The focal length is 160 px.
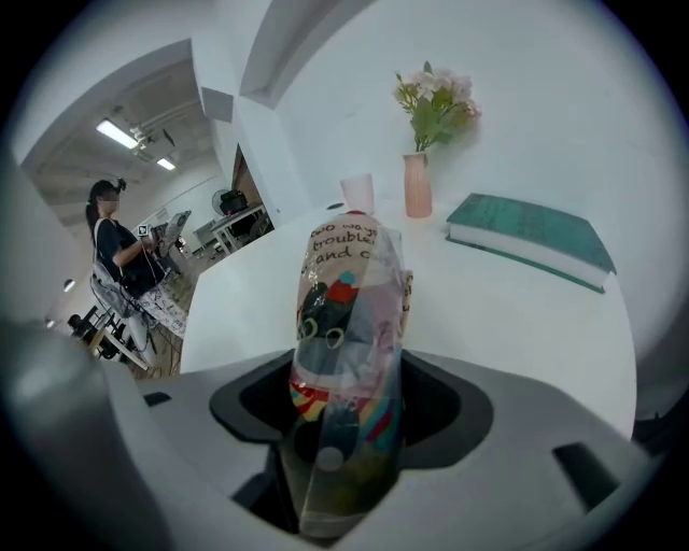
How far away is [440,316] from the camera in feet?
0.475

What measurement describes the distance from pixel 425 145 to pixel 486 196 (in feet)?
0.524

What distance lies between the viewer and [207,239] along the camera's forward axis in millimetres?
3912

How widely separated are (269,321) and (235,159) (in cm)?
235.6

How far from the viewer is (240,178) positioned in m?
2.509

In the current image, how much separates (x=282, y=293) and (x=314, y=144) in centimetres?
67.5

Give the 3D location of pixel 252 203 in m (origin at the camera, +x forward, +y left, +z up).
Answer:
(2.310, 1.497, 1.109)

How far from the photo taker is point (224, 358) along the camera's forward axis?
0.541 feet

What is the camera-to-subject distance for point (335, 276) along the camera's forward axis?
8.1cm

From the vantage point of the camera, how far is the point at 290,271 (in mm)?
281

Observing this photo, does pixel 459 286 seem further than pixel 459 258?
No

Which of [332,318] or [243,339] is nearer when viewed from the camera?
[332,318]

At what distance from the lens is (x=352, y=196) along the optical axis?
0.364 metres

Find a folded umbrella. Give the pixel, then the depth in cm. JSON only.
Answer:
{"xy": [351, 323], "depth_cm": 7.0}

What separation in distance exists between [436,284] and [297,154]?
0.912 metres

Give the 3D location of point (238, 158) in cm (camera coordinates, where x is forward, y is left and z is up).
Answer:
(157.6, 133.9, 143.3)

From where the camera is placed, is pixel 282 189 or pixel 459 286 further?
pixel 282 189

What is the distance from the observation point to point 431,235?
0.255 m
